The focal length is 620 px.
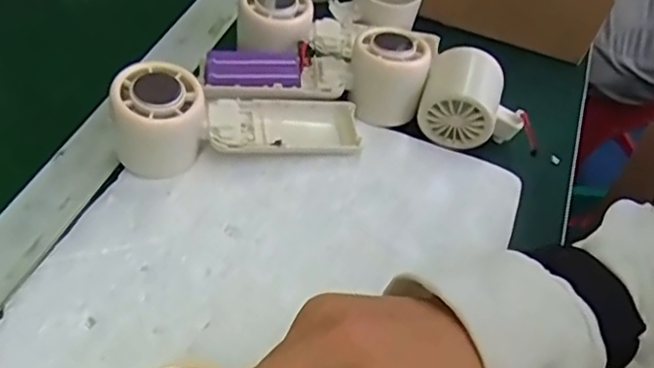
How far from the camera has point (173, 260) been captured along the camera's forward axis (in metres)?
0.364

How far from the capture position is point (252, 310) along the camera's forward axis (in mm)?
354

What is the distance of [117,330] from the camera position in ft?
1.101

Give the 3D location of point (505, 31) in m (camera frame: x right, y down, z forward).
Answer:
(0.152, -0.130, 0.528)

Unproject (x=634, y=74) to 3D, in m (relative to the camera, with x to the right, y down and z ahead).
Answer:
(0.459, -0.164, 0.924)

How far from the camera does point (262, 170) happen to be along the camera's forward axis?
0.416 m

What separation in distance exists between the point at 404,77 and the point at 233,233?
0.164 meters

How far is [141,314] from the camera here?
1.125 ft

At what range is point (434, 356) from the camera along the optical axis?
22.3cm

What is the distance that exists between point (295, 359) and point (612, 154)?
4.269 feet

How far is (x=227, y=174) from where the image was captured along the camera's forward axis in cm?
41.1

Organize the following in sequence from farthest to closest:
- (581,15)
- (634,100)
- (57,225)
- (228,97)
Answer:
(634,100)
(581,15)
(228,97)
(57,225)

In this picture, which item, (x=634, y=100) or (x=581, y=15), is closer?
(x=581, y=15)

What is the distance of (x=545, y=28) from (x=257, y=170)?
0.894 feet

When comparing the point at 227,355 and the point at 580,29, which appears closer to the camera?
the point at 227,355

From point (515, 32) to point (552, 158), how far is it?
138mm

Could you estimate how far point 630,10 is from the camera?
89.6cm

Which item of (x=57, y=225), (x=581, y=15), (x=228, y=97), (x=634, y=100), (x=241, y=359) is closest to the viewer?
(x=241, y=359)

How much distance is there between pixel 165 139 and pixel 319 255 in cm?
11.9

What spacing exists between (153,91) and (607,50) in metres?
0.764

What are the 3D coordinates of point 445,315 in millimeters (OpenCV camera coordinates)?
(46, 52, 242)

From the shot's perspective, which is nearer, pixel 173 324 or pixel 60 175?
pixel 173 324

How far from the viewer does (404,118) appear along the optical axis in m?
0.461
